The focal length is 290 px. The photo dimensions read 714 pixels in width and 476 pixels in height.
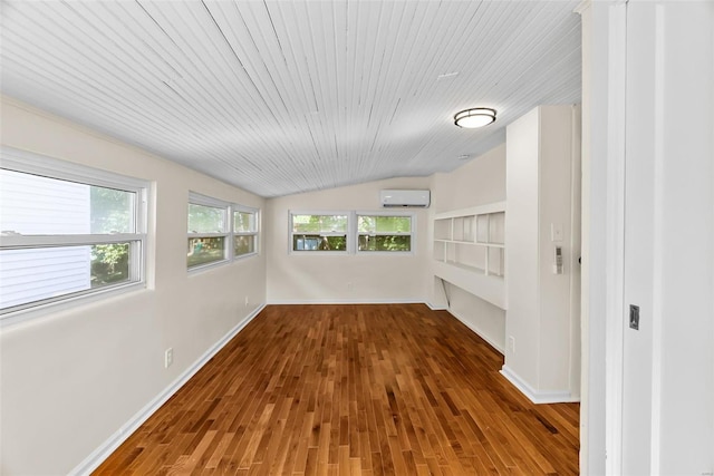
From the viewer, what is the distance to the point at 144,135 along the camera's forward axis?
1.84 m

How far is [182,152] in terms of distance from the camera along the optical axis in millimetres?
2277

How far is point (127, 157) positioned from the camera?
1985 mm

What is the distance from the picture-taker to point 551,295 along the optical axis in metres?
2.32

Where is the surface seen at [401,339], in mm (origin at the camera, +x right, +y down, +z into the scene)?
(567, 1305, 3746)

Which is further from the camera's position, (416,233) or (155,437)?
(416,233)

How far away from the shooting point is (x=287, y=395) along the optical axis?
96.0 inches

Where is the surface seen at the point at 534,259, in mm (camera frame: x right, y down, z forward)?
(1435, 171, 2350)

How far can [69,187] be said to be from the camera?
5.50 feet

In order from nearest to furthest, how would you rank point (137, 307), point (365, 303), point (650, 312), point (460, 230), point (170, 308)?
point (650, 312)
point (137, 307)
point (170, 308)
point (460, 230)
point (365, 303)

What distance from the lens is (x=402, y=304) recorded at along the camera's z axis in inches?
215

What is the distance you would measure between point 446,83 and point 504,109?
32.8 inches

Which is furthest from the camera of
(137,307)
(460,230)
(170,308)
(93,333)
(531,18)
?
(460,230)

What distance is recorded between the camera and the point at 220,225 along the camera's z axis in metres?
3.89

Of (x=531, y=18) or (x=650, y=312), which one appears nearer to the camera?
(x=650, y=312)

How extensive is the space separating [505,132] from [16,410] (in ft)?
12.7

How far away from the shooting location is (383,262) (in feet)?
18.5

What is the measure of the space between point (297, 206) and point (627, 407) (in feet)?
17.0

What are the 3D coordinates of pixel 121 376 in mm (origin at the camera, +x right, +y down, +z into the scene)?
(-1539, 902, 1900)

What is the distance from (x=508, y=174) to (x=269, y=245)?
4.28m

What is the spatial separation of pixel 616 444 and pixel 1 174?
2818mm

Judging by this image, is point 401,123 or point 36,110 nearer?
point 36,110

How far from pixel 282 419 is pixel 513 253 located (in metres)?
2.34
